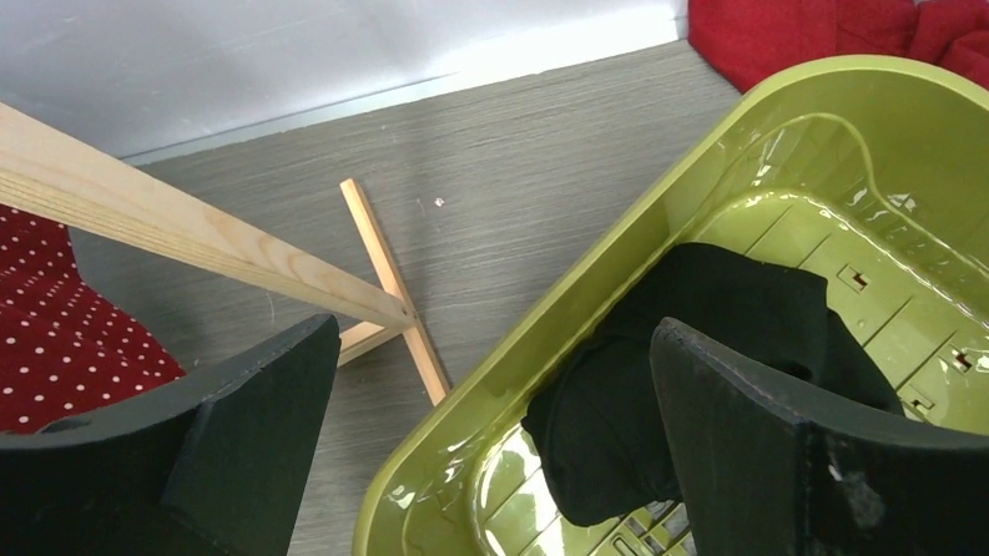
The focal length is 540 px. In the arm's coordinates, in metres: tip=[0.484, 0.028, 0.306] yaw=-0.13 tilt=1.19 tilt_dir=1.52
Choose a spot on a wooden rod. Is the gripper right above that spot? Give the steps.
Wooden rod: pixel (46, 175)
Spot straight below the gripper: (556, 389)
Offset right in the picture ~ -0.125 m
Offset up in the picture ~ 0.043 m
Picture right, in the arm's axes = (cos(yaw), sin(yaw)) = (cos(-0.13), sin(-0.13)) = (0.992, -0.130)
Picture up, in the arm's axes = (-sin(yaw), cos(yaw)) = (0.130, 0.992)
Move = offset right * picture right + offset up * picture up = -0.125 * (0.992, -0.130) + 0.043 * (0.130, 0.992) = (-0.118, 0.059) m
New position = tip + move = (0.484, 0.028) + (-0.118, 0.059) = (0.366, 0.087) m
Distance to move = sqrt((-0.118)**2 + 0.059**2) = 0.132 m
Lined up (within 0.02 m)? 0.132 >= 0.02, so no
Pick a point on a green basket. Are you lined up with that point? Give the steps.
Green basket: pixel (858, 181)
Spot straight below the gripper: (556, 389)
Offset right in the picture ~ 0.195 m
Offset up in the picture ~ 0.122 m
Picture right, in the arm's axes = (cos(yaw), sin(yaw)) = (cos(-0.13), sin(-0.13)) = (0.992, -0.130)
Picture up, in the arm's axes = (-sin(yaw), cos(yaw)) = (0.130, 0.992)
Move = offset right * picture right + offset up * picture up = 0.195 * (0.992, -0.130) + 0.122 * (0.130, 0.992) = (0.209, 0.096) m
New position = tip + move = (0.484, 0.028) + (0.209, 0.096) = (0.693, 0.124) m
Distance to move = sqrt(0.209**2 + 0.096**2) = 0.230 m
Lined up (within 0.02 m)? 0.230 >= 0.02, so no
